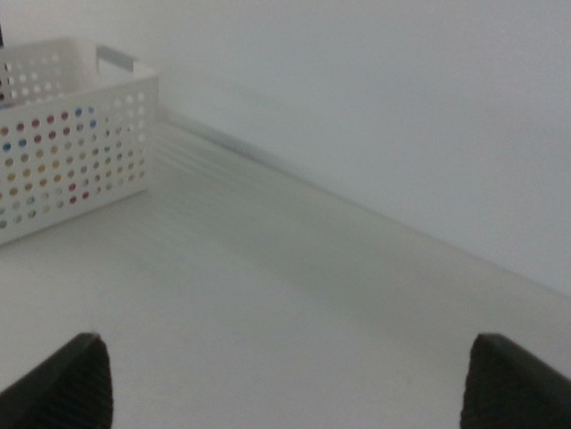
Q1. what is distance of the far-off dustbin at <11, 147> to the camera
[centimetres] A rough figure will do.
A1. about 54 cm

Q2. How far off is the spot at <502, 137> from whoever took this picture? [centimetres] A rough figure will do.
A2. about 59 cm

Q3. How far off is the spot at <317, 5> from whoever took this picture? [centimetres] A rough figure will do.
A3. about 66 cm

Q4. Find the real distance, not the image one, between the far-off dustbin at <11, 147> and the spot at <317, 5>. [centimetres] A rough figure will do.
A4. about 35 cm

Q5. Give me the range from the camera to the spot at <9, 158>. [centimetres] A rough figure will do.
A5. about 55 cm

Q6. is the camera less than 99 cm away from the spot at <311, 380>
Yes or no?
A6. yes

